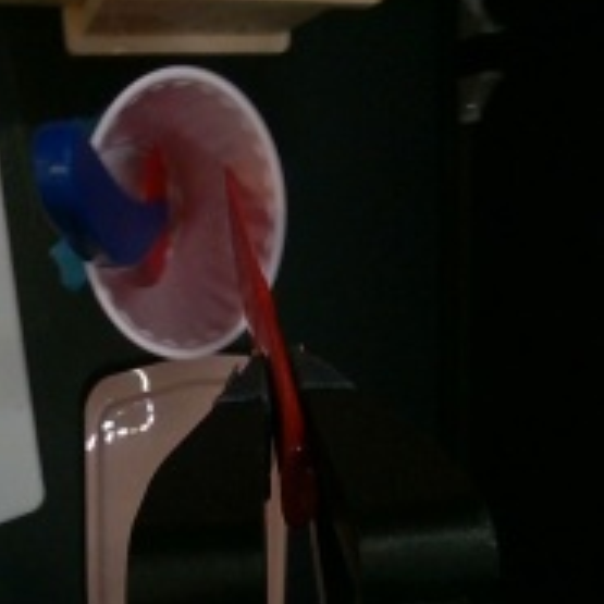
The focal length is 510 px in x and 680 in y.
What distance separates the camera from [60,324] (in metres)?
0.280

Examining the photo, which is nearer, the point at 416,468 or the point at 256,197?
the point at 416,468

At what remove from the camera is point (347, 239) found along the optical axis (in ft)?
1.256

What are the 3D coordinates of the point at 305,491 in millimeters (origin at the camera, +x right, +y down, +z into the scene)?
(1, 28, 102)

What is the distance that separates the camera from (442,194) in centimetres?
42.7

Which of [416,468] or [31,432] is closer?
[416,468]

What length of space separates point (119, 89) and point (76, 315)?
9.9 centimetres

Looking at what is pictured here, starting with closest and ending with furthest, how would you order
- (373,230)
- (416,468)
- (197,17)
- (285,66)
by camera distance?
1. (416,468)
2. (197,17)
3. (285,66)
4. (373,230)

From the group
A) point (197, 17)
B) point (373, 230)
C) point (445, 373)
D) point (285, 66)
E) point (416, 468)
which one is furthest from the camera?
point (445, 373)

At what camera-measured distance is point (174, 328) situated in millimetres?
253

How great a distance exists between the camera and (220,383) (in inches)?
13.30

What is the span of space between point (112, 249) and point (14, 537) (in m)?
0.165

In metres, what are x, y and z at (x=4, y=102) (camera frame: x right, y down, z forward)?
(-0.153, -0.077, 0.252)

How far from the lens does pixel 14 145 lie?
256mm

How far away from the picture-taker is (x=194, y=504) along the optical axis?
75 mm

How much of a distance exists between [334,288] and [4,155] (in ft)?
0.740

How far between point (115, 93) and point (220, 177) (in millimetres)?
71

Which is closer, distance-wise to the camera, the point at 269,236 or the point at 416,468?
the point at 416,468

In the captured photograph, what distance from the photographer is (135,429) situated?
1.018 ft

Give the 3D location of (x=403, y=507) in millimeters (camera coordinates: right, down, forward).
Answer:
(15, 22, 74)

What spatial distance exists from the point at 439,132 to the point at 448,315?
0.114 m

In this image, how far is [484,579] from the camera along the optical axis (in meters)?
0.072

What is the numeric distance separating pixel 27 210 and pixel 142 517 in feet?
0.775
